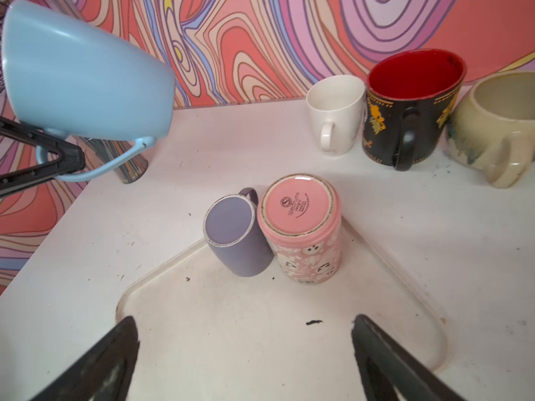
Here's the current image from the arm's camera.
> If the gripper drifted off the handle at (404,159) and ended up over the light blue mug at (85,85), which way did it drift, right or left?
left
> In this frame rotated by 180 degrees, is the light blue mug at (85,85) to the left or right of the lavender mug at (235,237)?
right
> One person says the handle is left of the lavender mug at (235,237) in the camera view; another says right. Which word did the correct person use: left or right?
right
